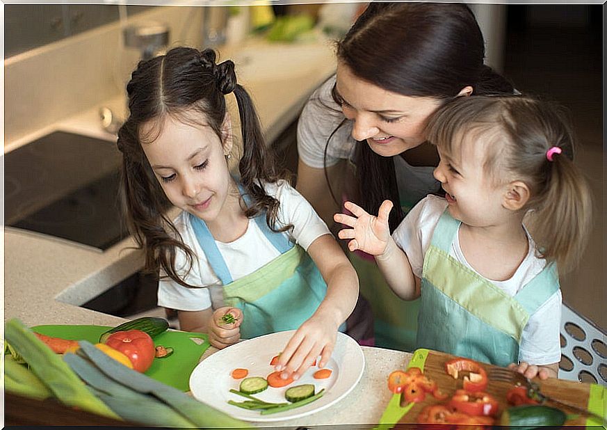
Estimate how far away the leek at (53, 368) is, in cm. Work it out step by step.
Endpoints: (6, 322), (117, 419)
Actual span ≈ 15.0 cm
Apparent span = √((117 − 6)² + (419 − 322)²) = 147 px
Focal length ≈ 720 px
Distance from the camera = focal length × actual span ÷ apparent span = 720 × 15.0 ÷ 147 = 73.5 cm
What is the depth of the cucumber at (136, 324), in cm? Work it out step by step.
Endpoints: (105, 331), (169, 327)
Actual span ≈ 7.7 cm
Apparent span = √((169 − 105)² + (331 − 327)²) = 64 px
Distance from the camera = focal length × actual span ÷ apparent span = 720 × 7.7 ÷ 64 = 86.6 cm
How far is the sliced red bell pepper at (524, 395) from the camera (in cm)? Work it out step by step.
Endpoints: (506, 402), (536, 399)
Actual span ≈ 3.0 cm
Apparent span = √((536 − 506)² + (402 − 399)²) = 30 px
Distance from the camera = focal length × actual span ÷ apparent span = 720 × 3.0 ÷ 30 = 72.0 cm
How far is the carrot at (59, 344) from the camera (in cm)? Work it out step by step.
Endpoints: (34, 334), (78, 343)
Actual span ≈ 5.2 cm
Apparent span = √((78 − 34)² + (343 − 334)²) = 45 px
Distance from the camera = focal length × actual span ÷ apparent span = 720 × 5.2 ÷ 45 = 83.2 cm
